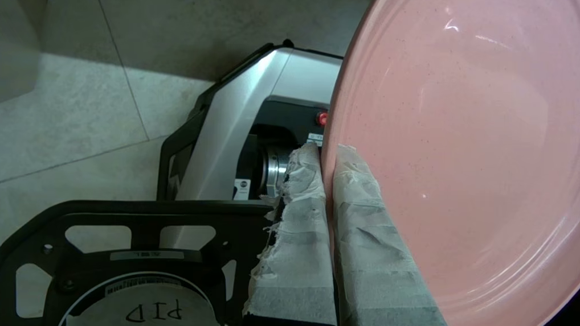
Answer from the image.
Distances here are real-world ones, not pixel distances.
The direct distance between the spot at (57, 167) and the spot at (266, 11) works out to 23.1 inches.
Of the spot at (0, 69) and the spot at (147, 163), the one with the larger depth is the spot at (147, 163).
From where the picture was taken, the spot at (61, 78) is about 30.3 inches away.
